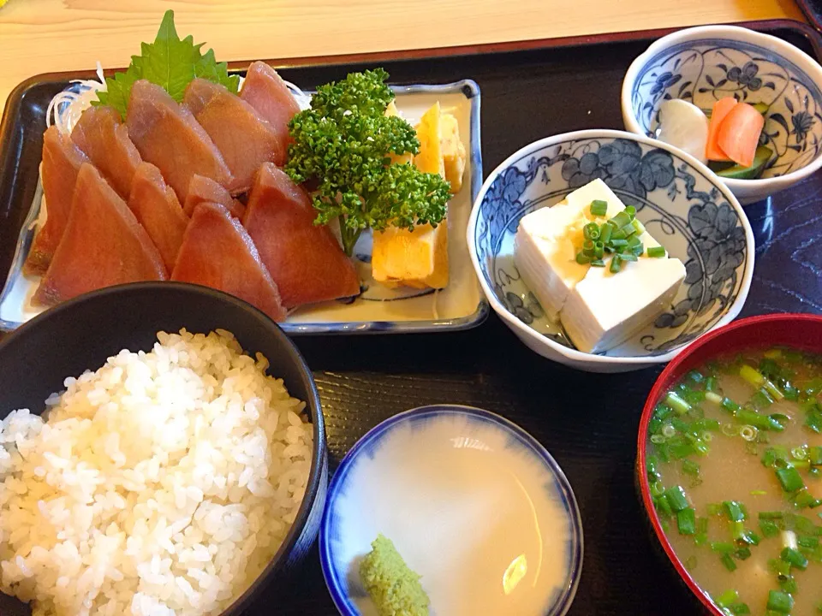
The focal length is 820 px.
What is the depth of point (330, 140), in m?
0.365
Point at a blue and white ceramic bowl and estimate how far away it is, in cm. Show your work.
Pixel: (660, 210)
Edges: (473, 210), (753, 266)
Size in pixels = sqrt((753 - 473)^2 + (266 - 210)^2) = 286 px
Physical size: about 12.7 cm
Distance from the camera = focal length * physical size / size in pixels = 820 * 12.7 / 286 = 36.4 cm
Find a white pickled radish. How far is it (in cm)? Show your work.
Pixel: (683, 127)
Edges: (664, 101), (707, 159)
Size in pixels = sqrt((707 - 664)^2 + (159 - 101)^2) = 72 px
Physical size: about 3.5 cm
Distance from the camera = focal length * physical size / size in pixels = 820 * 3.5 / 72 = 39.9 cm
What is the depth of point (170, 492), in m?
0.292
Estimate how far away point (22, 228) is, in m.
0.399
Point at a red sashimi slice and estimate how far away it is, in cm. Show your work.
Pixel: (56, 197)
Edges: (40, 274), (66, 135)
Size in pixels = sqrt((66 - 40)^2 + (274 - 135)^2) = 141 px
Physical size: about 6.6 cm
Distance from the camera = focal length * physical size / size in pixels = 820 * 6.6 / 141 = 38.4 cm
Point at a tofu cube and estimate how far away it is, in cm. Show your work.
Pixel: (587, 285)
Edges: (527, 215), (646, 324)
Size in pixels = sqrt((646 - 527)^2 + (324 - 215)^2) = 161 px
Physical size: about 6.7 cm
Distance from the camera = focal length * physical size / size in pixels = 820 * 6.7 / 161 = 34.1 cm
